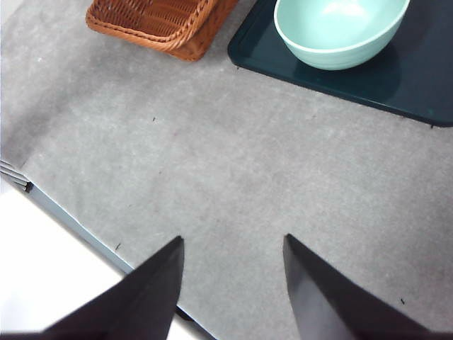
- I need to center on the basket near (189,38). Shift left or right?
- Left
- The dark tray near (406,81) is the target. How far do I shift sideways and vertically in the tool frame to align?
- 16.4 cm right, then 4.0 cm up
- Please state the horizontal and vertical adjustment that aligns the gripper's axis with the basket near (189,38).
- 4.7 cm left, then 7.9 cm up
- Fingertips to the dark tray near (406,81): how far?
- 26.7 cm
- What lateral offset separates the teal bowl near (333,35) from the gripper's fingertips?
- 11.0 cm right
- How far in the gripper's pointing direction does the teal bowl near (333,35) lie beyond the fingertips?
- 27.6 cm
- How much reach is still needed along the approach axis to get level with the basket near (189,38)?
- 27.5 cm
